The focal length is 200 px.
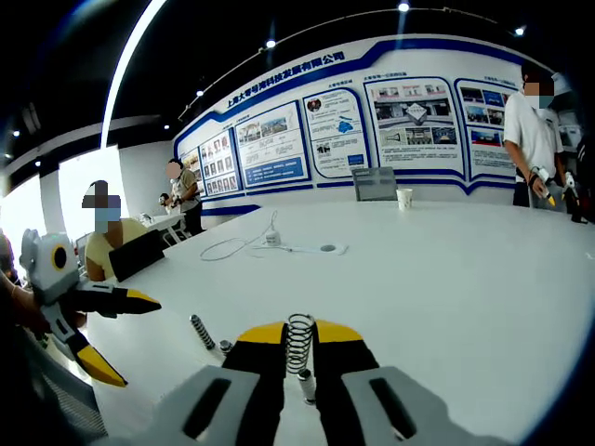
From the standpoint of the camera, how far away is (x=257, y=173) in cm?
274.9

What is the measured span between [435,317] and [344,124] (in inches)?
84.57

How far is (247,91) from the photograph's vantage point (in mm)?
2305

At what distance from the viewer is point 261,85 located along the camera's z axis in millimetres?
2161

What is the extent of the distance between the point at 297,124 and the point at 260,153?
71.4cm

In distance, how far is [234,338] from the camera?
0.778ft

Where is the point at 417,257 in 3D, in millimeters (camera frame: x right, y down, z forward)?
(252, 60, 366)

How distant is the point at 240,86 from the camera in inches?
91.69

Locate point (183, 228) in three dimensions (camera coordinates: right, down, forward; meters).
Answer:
(-1.519, -0.023, 2.206)

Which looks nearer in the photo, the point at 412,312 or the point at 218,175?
the point at 412,312

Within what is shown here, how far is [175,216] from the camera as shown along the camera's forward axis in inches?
77.20

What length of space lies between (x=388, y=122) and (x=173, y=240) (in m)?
2.761

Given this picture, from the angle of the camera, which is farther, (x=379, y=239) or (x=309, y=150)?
(x=309, y=150)

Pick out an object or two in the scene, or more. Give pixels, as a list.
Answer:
- spring (298, 344)

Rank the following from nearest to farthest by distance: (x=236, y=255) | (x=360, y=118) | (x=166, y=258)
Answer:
(x=236, y=255) → (x=166, y=258) → (x=360, y=118)

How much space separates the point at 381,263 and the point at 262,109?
2701mm

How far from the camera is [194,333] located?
0.247 metres

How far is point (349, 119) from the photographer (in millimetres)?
1854
